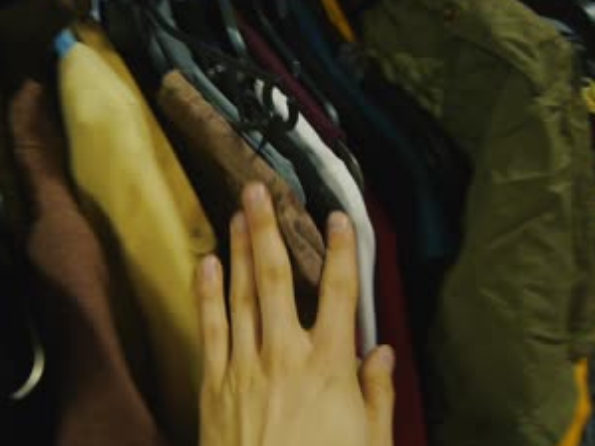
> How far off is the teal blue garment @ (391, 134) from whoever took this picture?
93.7 centimetres
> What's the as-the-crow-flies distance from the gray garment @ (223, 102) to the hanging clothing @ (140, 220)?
14.5 centimetres
